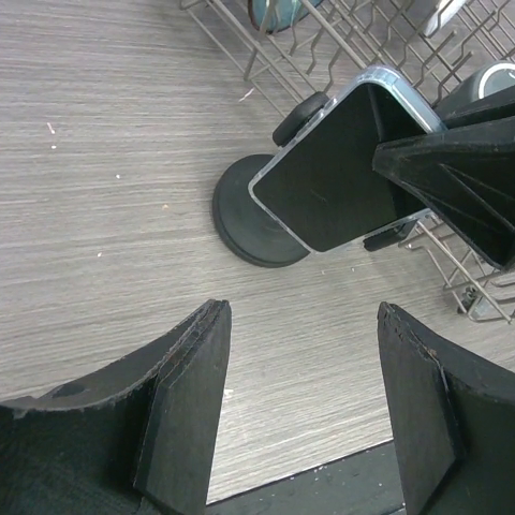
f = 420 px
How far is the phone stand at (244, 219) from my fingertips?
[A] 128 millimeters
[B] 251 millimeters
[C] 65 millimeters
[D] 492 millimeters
B

